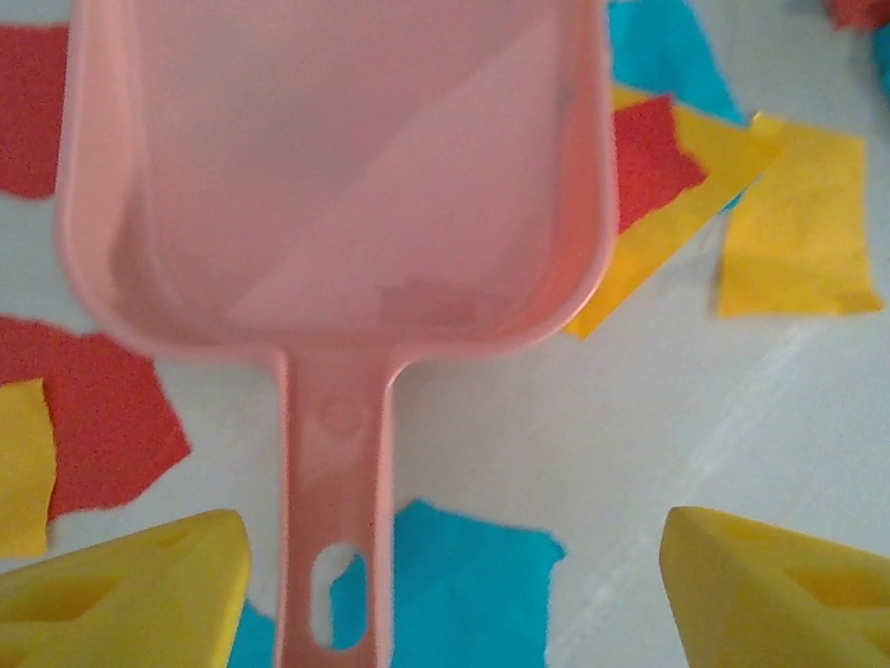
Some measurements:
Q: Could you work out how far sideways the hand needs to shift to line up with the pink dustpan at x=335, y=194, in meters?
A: Left: 0.03 m.
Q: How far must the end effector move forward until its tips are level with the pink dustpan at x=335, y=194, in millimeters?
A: Roughly 94 mm.
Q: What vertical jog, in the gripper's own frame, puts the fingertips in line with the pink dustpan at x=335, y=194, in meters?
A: Up: 0.04 m.
